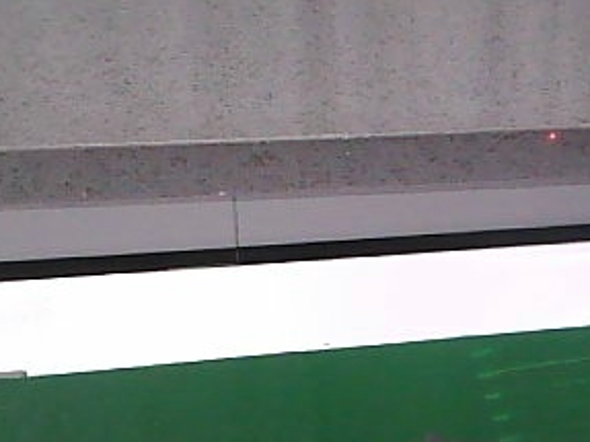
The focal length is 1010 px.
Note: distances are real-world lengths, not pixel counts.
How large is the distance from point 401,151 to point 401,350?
0.18 m

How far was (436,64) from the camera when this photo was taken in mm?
725

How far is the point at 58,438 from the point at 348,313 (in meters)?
0.23

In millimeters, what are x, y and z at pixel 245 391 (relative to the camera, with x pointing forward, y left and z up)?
(481, 23, -81)

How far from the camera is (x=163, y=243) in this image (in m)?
0.69

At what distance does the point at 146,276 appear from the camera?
0.68 metres

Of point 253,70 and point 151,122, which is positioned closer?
point 151,122

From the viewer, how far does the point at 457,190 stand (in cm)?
67.2

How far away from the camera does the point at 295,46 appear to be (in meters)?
0.76

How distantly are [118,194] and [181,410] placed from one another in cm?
21.9

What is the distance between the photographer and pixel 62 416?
1.555 feet

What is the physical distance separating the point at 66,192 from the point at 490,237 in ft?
0.93

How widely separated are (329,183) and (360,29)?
0.18 meters

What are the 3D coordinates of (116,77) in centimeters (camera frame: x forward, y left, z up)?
(72.1, 12.1, 9.8)

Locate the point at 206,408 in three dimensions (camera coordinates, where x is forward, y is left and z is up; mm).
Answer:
(473, 41, -87)

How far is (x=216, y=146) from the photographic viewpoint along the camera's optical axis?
64.0cm

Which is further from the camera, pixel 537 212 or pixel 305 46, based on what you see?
pixel 305 46

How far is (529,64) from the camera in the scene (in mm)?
723

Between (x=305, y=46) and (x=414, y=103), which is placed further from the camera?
(x=305, y=46)

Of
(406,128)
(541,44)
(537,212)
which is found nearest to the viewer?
(406,128)

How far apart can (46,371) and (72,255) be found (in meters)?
0.11

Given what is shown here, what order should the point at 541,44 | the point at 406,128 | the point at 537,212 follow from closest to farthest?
1. the point at 406,128
2. the point at 537,212
3. the point at 541,44

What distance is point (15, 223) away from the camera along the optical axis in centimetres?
67.4
